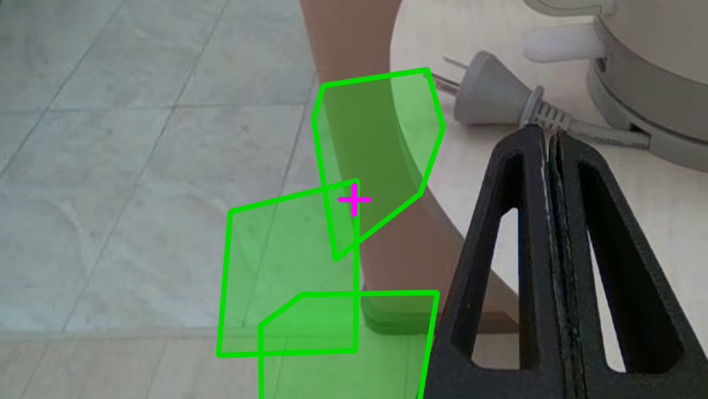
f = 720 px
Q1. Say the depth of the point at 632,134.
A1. Roughly 32.0 cm.

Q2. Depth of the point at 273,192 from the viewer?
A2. The point at 273,192 sits about 143.0 cm away.

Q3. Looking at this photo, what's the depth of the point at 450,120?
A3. Maybe 35.5 cm.

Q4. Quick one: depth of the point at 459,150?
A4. Looks like 34.0 cm.

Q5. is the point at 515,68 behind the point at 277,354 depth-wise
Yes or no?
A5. No

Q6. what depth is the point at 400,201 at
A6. About 99.2 cm.

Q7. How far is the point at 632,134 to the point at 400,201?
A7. They're about 67.6 cm apart.

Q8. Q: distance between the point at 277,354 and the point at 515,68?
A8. That's roughly 88.9 cm.

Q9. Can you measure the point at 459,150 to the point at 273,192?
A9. approx 110.8 cm

